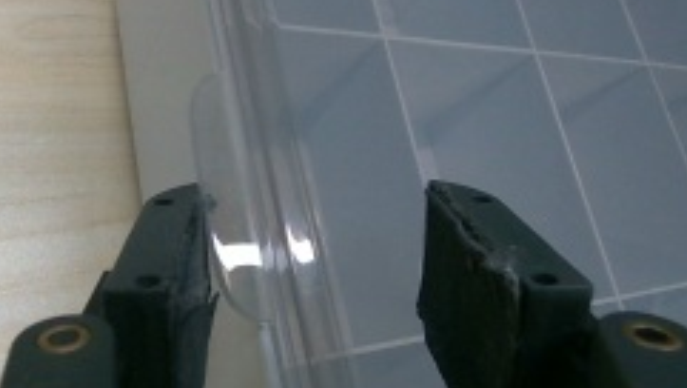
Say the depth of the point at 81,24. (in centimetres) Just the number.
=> 18.5
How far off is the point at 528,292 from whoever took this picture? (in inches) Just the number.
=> 2.9
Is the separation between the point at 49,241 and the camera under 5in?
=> nope
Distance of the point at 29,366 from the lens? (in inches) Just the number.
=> 2.4
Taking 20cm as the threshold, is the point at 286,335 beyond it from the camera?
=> nope
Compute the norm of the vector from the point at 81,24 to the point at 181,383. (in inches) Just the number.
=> 5.8
